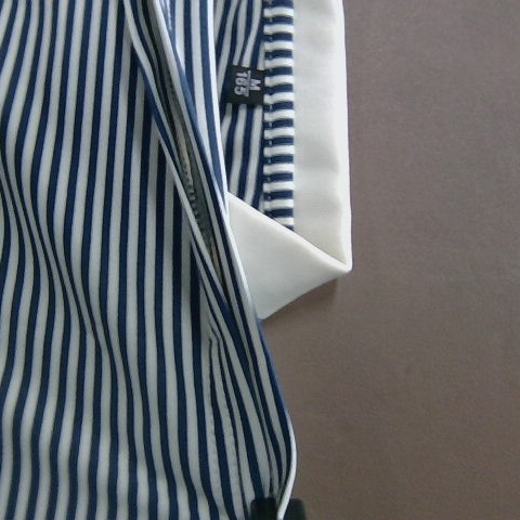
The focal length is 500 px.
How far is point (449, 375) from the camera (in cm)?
17.3
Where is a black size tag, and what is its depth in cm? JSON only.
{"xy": [244, 86], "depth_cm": 18.7}
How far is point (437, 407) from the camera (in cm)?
17.1
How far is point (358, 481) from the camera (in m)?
0.17
